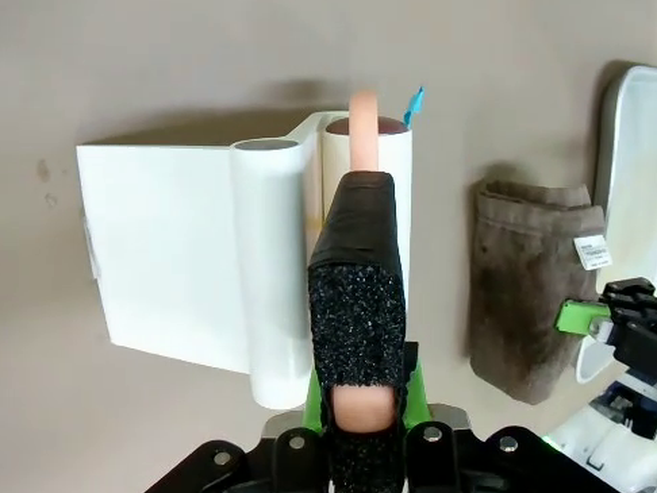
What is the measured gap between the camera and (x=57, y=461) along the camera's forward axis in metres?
0.242

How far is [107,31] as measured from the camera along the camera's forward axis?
0.191m

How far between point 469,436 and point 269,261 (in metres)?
0.094

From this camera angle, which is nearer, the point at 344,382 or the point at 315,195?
the point at 344,382

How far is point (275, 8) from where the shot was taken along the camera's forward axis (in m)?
0.228

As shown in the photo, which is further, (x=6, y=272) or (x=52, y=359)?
(x=52, y=359)

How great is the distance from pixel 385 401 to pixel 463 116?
0.845 feet

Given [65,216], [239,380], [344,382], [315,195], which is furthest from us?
[239,380]

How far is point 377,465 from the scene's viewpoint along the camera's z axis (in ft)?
0.351

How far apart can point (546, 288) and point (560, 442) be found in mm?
609

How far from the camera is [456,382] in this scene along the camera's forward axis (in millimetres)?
413

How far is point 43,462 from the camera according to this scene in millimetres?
237

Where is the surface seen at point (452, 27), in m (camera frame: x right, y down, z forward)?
(0.081, -0.141, 0.289)

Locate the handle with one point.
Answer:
(362, 115)

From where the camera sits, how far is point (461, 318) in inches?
15.16

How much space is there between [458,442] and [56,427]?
0.234m

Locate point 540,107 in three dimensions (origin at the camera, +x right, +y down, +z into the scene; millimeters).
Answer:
(170, -110, 357)

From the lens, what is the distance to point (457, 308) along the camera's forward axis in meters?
0.378
